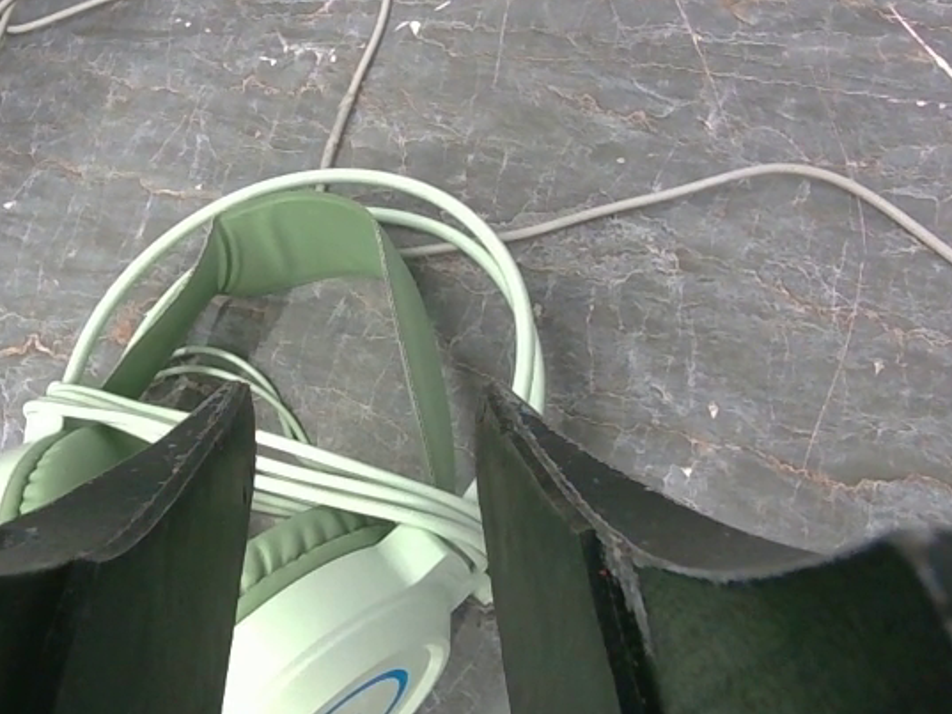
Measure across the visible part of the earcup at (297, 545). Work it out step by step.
Physical size: about 1.5 cm
Endpoints: (283, 520), (311, 569)
Size in pixels = sqrt((311 - 283)^2 + (569 - 520)^2) = 56 px
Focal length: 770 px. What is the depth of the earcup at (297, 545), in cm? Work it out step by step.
Depth = focal length * physical size / size in pixels = 770 * 1.5 / 56 = 20.6 cm
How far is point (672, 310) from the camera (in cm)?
28.9
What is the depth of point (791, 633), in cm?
4.4
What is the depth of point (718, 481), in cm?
26.4
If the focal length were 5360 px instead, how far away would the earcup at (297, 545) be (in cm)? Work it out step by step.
Depth = focal length * physical size / size in pixels = 5360 * 1.5 / 56 = 143.6 cm
